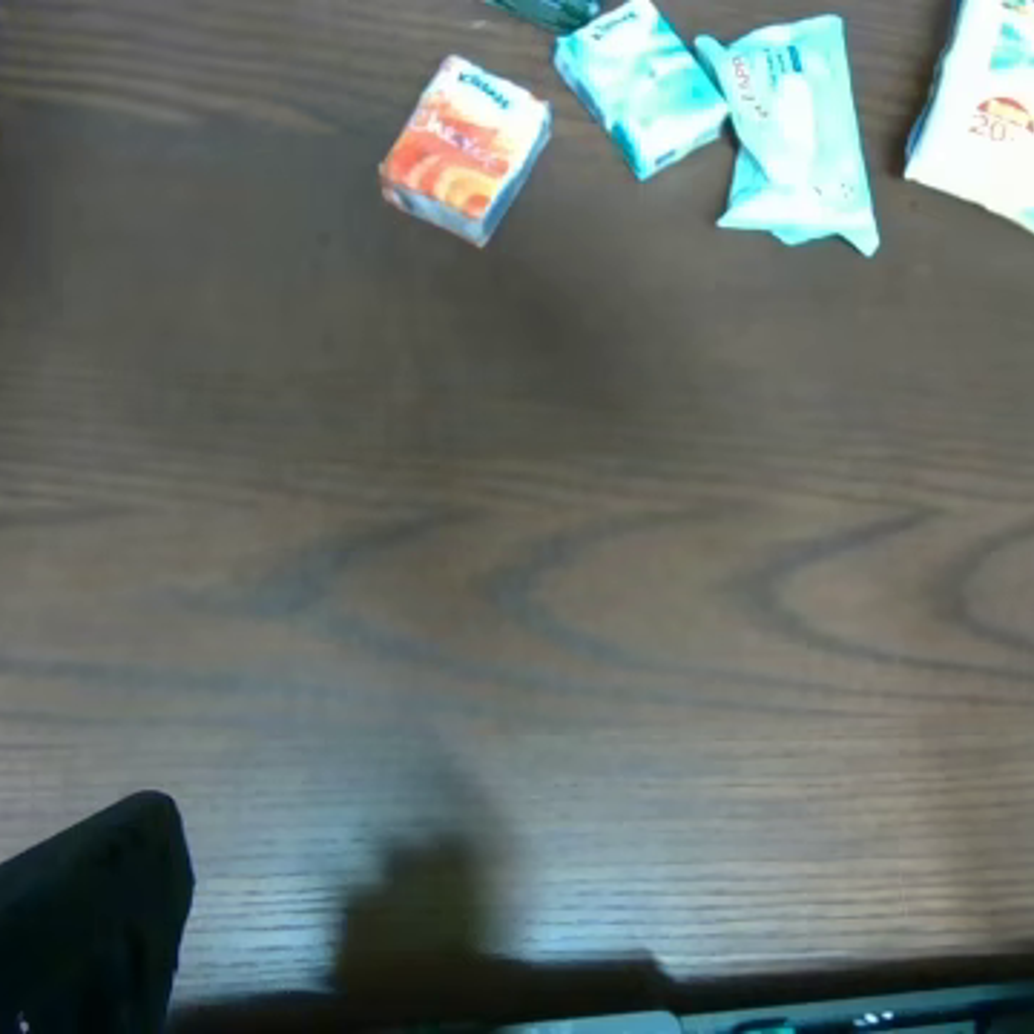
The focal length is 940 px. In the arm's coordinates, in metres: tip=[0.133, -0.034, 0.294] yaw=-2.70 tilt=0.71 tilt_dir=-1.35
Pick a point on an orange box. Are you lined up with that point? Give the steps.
Orange box: pixel (472, 139)
Where the gripper would land if lowered vertically: (485, 767)
Error right in the picture ≈ -0.021 m
Error up in the picture ≈ 0.272 m
Picture right, in the arm's axes = (cos(yaw), sin(yaw)) = (cos(-2.70), sin(-2.70)) = (-0.904, -0.427)
Picture up, in the arm's axes = (-sin(yaw), cos(yaw)) = (0.427, -0.904)
Move = error right * picture right + error up * picture up = -0.021 * (-0.904, -0.427) + 0.272 * (0.427, -0.904) = (0.135, -0.237) m
New position = tip + move = (0.133, -0.034) + (0.135, -0.237) = (0.268, -0.271) m
Length of the move = sqrt(0.135^2 + (-0.237)^2) = 0.273 m
Lined up (within 0.02 m)? 0.273 >= 0.02, so no
